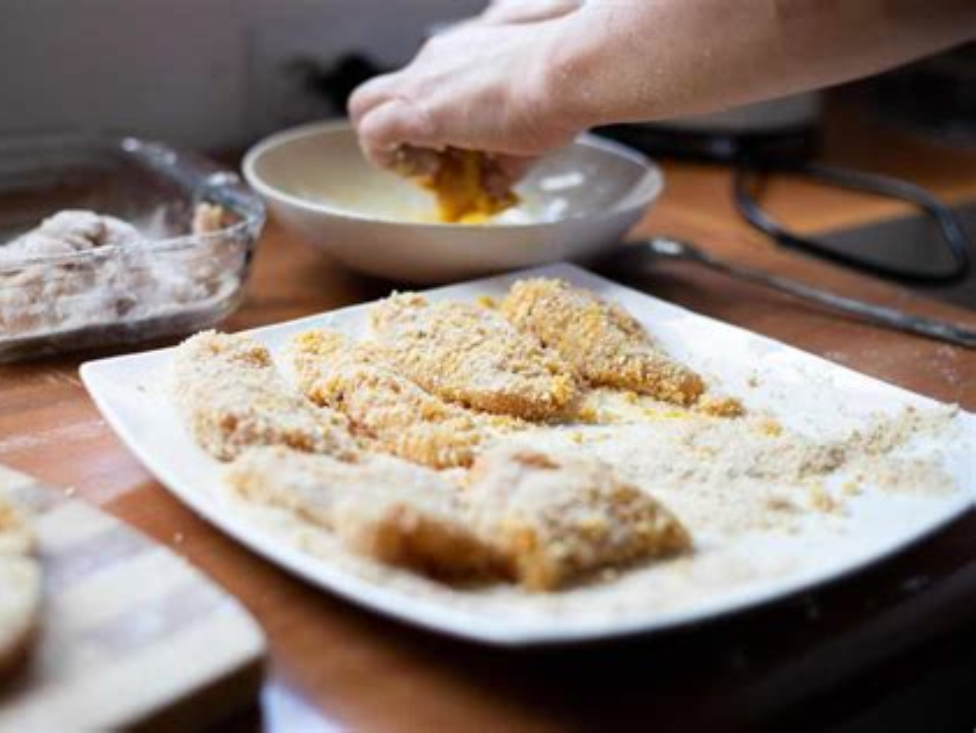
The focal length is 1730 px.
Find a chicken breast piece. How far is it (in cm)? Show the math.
Location: (369, 506)
Edge pixels: (235, 460), (497, 560)
Span in the image = √((497 - 235)² + (560 - 460)²) = 280 px
Actual span ≈ 8.3 cm
Depth = focal length × actual span / span in the image = 1730 × 8.3 / 280 = 51.3 cm
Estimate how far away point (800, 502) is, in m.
0.547
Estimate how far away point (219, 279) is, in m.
0.683
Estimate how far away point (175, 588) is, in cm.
49.1
